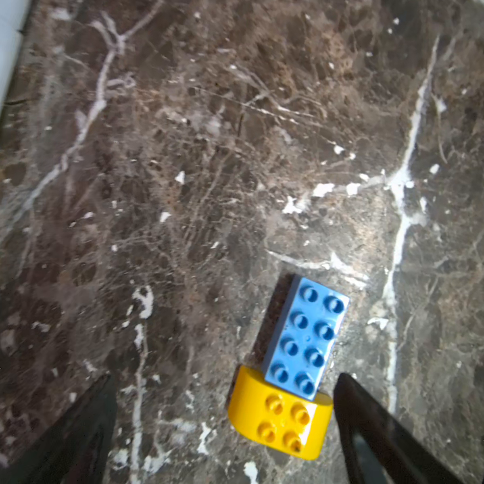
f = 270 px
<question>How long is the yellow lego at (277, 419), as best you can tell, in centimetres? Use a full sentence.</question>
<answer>The true length of the yellow lego at (277, 419), not its pixel size, is 6.0 cm.</answer>
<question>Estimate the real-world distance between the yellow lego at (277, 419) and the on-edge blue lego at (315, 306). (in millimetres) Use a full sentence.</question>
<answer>Between the yellow lego at (277, 419) and the on-edge blue lego at (315, 306), the distance is 68 mm.</answer>
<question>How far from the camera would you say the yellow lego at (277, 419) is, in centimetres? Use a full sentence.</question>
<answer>Relative to the camera, the yellow lego at (277, 419) sits at a depth of 16.5 cm.</answer>
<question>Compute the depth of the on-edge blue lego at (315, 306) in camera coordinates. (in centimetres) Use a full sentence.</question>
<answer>The distance from the camera to the on-edge blue lego at (315, 306) is 16.6 cm.</answer>
